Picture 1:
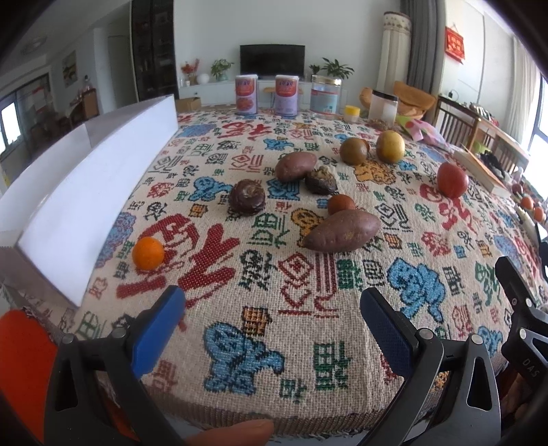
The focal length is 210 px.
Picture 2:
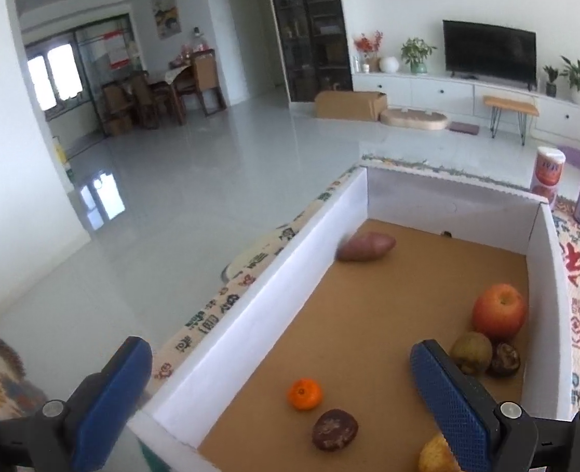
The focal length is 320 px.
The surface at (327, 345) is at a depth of 33.5 centimetres.
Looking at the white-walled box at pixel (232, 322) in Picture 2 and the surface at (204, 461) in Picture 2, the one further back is the white-walled box at pixel (232, 322) in Picture 2.
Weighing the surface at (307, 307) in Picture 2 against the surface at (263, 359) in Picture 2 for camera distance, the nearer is the surface at (263, 359) in Picture 2.
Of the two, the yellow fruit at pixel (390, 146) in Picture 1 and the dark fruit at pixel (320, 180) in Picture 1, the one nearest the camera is the dark fruit.
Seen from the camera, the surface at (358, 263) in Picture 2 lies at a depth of 43.8 centimetres.
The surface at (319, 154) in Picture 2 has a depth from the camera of 221.4 centimetres.
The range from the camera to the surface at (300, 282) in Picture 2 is 36.6 centimetres.
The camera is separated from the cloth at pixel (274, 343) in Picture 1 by 13.6 centimetres.
